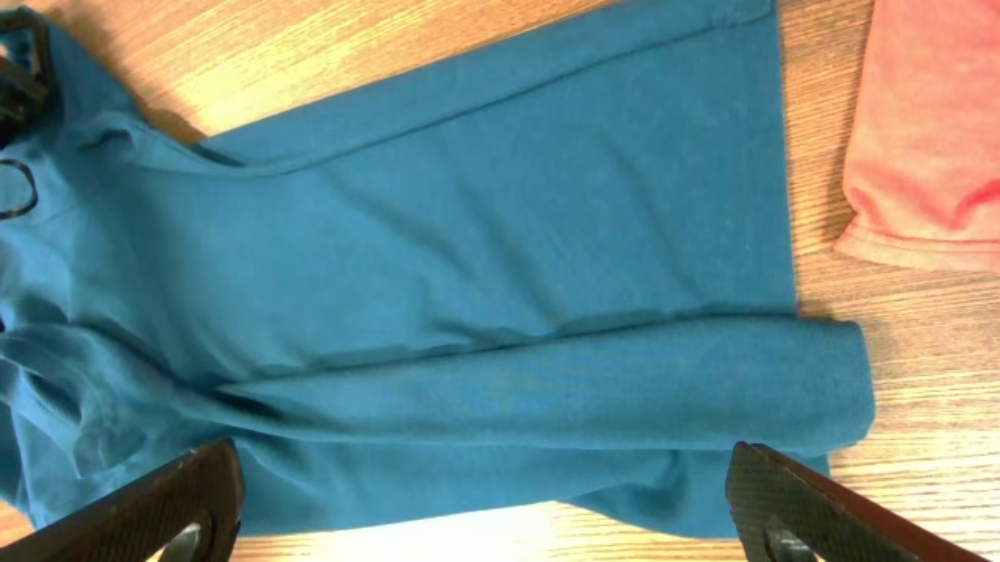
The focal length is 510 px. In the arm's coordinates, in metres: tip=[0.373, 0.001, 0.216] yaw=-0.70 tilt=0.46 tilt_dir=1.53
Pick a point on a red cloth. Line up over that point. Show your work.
Red cloth: at (922, 170)
Spot straight below the gripper: (605, 314)
Offset right in the image: about 0.155 m
Offset up in the image: about 0.080 m
Image right, in the arm's axes = (cos(yaw), sin(yaw)) = (cos(-0.70), sin(-0.70)) = (0.765, -0.644)
Image up, in the arm's axes = (-sin(yaw), cos(yaw)) = (0.644, 0.765)
Move = offset right * image right + offset up * image up = 0.155 * (0.765, -0.644) + 0.080 * (0.644, 0.765) = (0.170, -0.039) m
Goal = tip + move = (0.373, 0.001) + (0.170, -0.039) = (0.543, -0.038) m
Length of the move = sqrt(0.170^2 + (-0.039)^2) = 0.174 m
Lined up to begin with (within 0.02 m)? 0.174 >= 0.02, so no
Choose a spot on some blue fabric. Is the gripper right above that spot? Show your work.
Blue fabric: at (439, 286)
Spot straight below the gripper: (605, 314)
Offset right in the image: about -0.111 m
Offset up in the image: about 0.014 m
Image right, in the arm's axes = (cos(yaw), sin(yaw)) = (cos(-0.70), sin(-0.70)) = (0.765, -0.644)
Image up, in the arm's axes = (-sin(yaw), cos(yaw)) = (0.644, 0.765)
Move = offset right * image right + offset up * image up = -0.111 * (0.765, -0.644) + 0.014 * (0.644, 0.765) = (-0.076, 0.082) m
Goal = tip + move = (0.373, 0.001) + (-0.076, 0.082) = (0.297, 0.083) m
Length of the move = sqrt((-0.076)^2 + 0.082^2) = 0.112 m
Lined up (within 0.02 m)? 0.112 >= 0.02, so no
